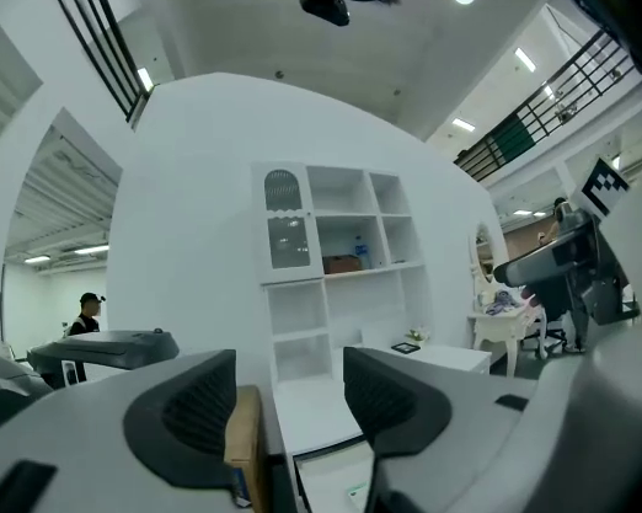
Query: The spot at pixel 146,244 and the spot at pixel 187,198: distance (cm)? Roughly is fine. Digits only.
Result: 45
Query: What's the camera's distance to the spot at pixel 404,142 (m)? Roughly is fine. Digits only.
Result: 1.95
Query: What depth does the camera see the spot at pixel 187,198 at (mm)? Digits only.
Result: 1126
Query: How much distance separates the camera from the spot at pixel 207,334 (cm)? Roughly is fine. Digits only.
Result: 93
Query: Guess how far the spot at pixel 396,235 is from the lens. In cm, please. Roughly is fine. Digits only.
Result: 133
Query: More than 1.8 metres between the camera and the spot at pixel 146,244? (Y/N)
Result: N
